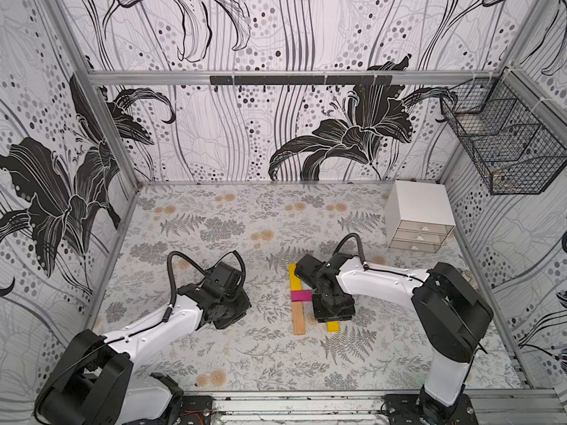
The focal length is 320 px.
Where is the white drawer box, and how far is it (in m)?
(421, 221), 0.922 m
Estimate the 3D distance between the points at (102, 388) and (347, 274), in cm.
43.9
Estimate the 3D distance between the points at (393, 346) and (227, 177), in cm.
81.0
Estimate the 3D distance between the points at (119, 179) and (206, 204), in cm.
33.1
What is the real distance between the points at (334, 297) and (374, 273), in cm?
16.6
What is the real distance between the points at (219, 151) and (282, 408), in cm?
82.2
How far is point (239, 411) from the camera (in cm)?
76.8
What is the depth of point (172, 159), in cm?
119.6
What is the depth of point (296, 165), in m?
1.226
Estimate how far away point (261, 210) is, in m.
1.155
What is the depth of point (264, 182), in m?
1.270
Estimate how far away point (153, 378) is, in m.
0.659
